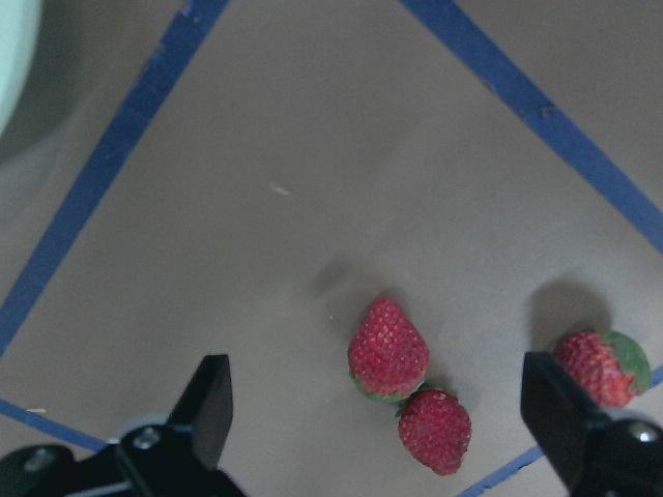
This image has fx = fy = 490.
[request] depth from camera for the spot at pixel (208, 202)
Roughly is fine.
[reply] 0.17 m.
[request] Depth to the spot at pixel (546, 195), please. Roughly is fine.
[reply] 0.17 m.
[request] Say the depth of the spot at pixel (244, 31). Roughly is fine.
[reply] 0.14 m.
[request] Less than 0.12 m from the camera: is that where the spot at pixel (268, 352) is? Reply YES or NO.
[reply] NO.
